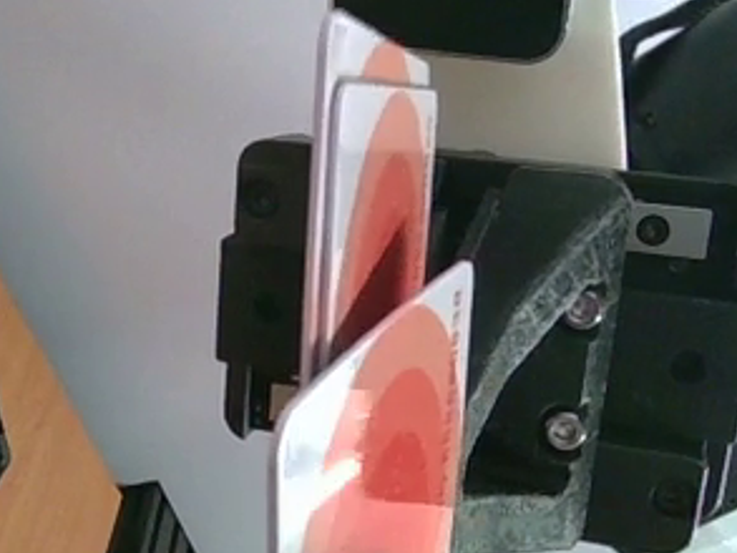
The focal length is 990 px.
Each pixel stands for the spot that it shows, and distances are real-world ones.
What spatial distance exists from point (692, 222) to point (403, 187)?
101mm

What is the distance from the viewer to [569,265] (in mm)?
148

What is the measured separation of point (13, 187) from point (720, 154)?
1.770ft

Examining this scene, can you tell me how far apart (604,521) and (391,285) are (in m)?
0.10

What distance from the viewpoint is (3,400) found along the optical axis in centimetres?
60.5

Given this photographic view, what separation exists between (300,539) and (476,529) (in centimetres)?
7.4

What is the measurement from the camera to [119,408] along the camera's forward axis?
2.477ft

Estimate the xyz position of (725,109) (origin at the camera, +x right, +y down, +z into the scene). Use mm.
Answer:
(84, -39, 237)

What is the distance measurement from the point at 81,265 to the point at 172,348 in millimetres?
93

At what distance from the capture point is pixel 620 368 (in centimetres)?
18.9

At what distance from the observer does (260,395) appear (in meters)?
0.20

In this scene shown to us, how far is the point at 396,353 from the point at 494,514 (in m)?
0.07

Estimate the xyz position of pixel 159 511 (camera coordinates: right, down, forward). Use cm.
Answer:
(-16.9, 19.0, 78.3)

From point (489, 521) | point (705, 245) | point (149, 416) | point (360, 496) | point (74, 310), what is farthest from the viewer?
point (149, 416)

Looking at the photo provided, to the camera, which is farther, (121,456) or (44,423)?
(121,456)

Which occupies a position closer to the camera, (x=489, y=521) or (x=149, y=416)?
(x=489, y=521)

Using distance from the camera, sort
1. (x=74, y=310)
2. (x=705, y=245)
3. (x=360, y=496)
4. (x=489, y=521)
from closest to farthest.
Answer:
(x=360, y=496), (x=489, y=521), (x=705, y=245), (x=74, y=310)

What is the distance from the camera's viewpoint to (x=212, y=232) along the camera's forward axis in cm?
69.0

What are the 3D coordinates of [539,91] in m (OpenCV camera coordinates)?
(0.032, -0.035, 0.188)

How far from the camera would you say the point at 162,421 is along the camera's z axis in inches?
30.11

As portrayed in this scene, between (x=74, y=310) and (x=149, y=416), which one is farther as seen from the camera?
(x=149, y=416)

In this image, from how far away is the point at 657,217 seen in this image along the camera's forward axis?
0.18 metres

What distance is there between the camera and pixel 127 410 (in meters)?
0.76
